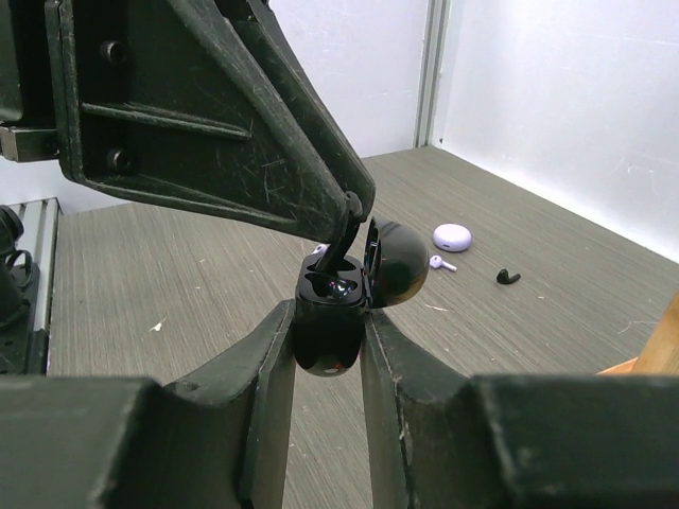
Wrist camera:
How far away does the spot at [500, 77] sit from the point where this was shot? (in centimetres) 72.6
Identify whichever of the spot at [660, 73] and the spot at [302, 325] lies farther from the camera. spot at [660, 73]
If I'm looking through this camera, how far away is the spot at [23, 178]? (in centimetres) 63.7
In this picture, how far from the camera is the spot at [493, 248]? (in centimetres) 54.5
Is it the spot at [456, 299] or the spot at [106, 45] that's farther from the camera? spot at [456, 299]
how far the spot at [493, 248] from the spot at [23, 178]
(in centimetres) 70.4
